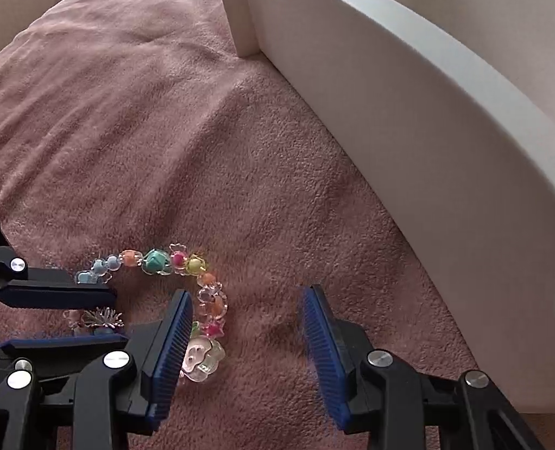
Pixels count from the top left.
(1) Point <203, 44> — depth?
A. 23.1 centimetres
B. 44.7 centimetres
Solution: A.
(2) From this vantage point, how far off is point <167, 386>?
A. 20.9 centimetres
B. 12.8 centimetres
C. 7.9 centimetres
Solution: C.
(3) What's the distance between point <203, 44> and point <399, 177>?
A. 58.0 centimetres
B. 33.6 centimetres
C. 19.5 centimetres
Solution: C.
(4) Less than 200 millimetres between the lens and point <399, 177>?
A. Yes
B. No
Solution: A.
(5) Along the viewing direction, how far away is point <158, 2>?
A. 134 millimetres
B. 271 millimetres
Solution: B.
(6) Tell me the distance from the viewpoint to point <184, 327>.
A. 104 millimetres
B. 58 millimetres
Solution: A.
